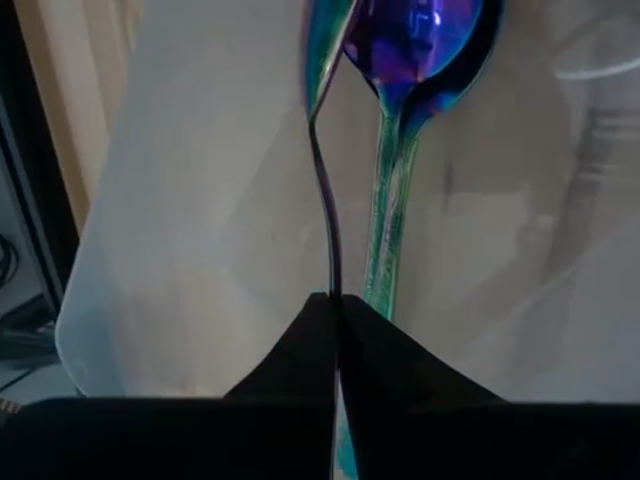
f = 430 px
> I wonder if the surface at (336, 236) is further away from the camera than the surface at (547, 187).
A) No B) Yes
B
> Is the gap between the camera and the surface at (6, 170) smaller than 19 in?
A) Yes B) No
A
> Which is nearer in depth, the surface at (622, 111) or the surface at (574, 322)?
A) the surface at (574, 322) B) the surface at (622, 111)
B
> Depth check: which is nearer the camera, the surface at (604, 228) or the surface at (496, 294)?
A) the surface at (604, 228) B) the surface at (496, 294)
A
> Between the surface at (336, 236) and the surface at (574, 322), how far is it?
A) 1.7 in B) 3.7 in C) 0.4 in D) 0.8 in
B
